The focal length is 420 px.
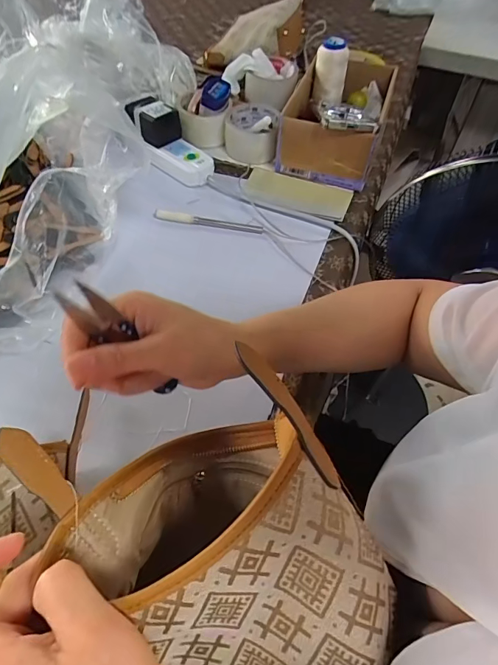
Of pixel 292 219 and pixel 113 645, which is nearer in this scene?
pixel 113 645

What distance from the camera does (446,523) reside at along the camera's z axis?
0.788ft

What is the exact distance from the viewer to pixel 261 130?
1.944ft

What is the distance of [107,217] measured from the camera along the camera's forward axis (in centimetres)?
51.5

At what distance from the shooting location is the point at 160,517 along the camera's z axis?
0.30m

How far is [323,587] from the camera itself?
21.9 cm

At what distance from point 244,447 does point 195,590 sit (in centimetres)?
10.7

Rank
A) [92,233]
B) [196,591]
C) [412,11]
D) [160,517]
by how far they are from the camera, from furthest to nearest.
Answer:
[412,11]
[92,233]
[160,517]
[196,591]

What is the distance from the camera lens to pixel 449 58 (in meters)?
0.90

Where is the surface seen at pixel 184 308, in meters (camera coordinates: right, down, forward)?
(-0.044, -0.016, 0.286)

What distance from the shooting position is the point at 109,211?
0.51m

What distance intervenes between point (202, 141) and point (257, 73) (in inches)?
5.81

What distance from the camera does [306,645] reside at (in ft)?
0.75

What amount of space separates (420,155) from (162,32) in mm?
873

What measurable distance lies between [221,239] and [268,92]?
13.20 inches

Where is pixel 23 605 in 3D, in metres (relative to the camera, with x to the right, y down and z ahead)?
(-0.108, 0.131, 0.199)

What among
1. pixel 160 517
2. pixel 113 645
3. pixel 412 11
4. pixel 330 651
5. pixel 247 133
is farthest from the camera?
pixel 412 11

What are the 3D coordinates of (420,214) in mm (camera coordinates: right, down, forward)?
(240, -165, 582)

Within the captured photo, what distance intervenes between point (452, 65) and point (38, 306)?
0.98m

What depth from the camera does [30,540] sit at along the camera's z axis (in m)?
0.29

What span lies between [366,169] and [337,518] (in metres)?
0.50

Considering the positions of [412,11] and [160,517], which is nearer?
[160,517]

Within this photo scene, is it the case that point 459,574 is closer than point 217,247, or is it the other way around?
point 459,574
